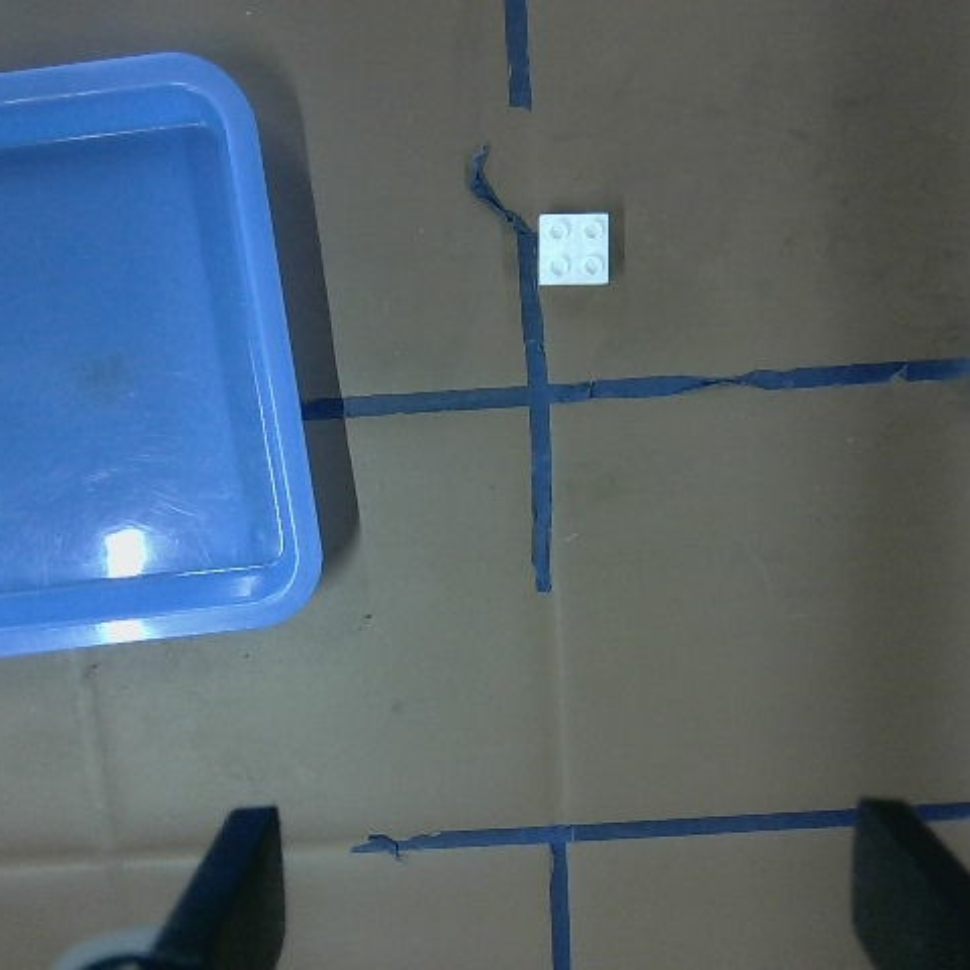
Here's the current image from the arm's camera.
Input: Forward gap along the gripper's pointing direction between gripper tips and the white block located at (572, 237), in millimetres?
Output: 288 mm.
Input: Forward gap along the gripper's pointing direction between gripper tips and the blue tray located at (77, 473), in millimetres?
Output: 317 mm.
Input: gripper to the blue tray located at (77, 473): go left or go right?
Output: Left.
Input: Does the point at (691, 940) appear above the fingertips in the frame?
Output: No.
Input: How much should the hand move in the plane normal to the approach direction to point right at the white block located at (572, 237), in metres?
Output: 0.024 m right; 0.140 m up.
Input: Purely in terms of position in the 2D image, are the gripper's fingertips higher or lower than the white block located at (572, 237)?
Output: Lower.
